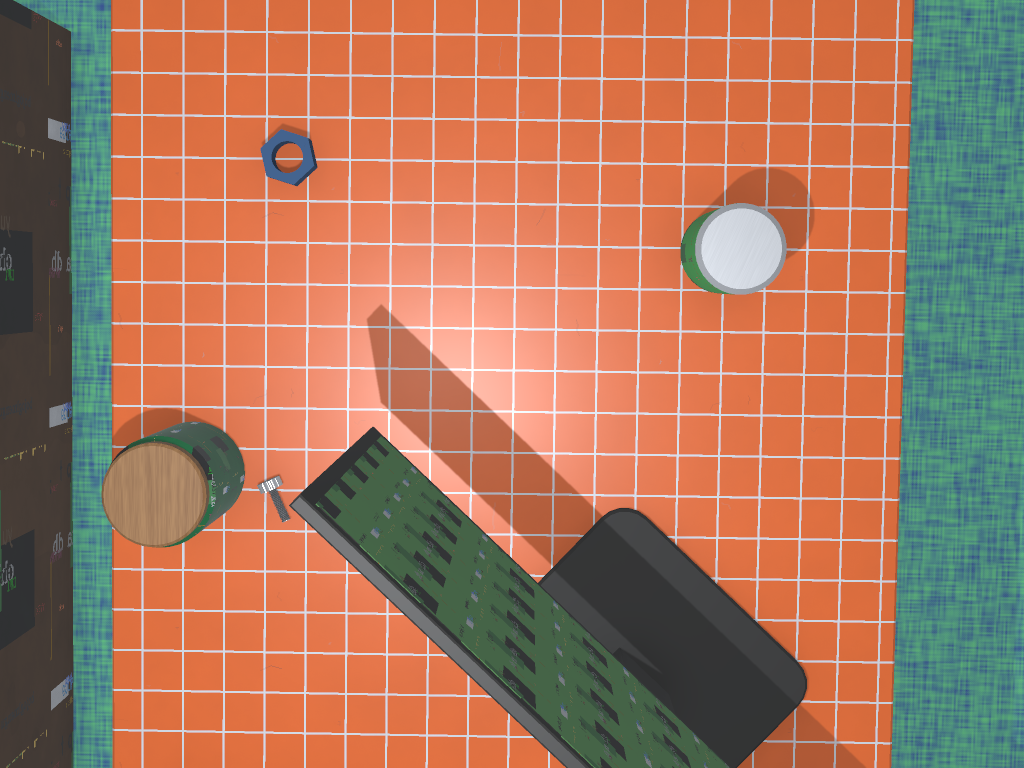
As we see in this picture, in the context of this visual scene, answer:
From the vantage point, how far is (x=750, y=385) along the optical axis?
4.147 ft

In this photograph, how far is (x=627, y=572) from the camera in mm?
1265

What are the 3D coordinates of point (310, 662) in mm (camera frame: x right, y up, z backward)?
(-164, -226, -1283)

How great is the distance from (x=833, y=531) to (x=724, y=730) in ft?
0.600

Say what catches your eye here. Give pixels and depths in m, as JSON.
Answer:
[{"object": "can", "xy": [734, 249], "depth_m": 1.136}, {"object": "monitor", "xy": [545, 642], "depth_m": 0.962}]

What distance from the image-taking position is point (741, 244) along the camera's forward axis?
1.135m

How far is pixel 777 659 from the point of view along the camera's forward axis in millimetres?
1268

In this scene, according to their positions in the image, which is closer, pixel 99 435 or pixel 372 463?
pixel 372 463

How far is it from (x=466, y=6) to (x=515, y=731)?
0.584 meters

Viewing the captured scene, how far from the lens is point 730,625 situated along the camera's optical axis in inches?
49.87

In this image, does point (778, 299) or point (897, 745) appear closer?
point (778, 299)

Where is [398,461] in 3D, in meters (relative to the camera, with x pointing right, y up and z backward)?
(-0.078, -0.053, -1.087)

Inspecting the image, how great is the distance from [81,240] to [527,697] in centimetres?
153.4

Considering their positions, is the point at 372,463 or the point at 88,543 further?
the point at 88,543

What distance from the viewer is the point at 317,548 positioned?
4.188ft

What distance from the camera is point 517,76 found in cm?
125.0

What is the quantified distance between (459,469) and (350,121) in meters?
0.291

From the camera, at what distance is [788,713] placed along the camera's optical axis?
1271mm
